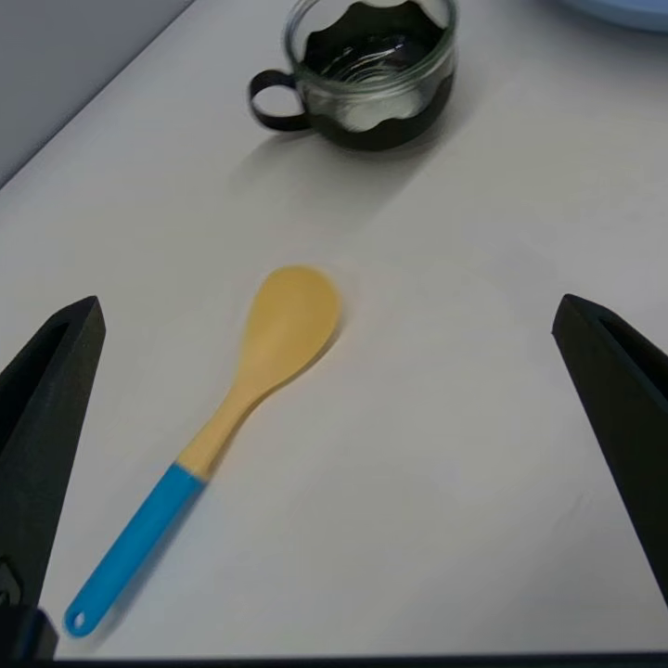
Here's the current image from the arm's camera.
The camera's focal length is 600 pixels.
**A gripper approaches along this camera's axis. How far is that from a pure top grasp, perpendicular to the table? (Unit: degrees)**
roughly 24 degrees

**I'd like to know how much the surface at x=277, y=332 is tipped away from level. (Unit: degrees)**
roughly 8 degrees

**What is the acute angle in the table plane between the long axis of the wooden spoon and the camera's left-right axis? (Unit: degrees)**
roughly 60 degrees

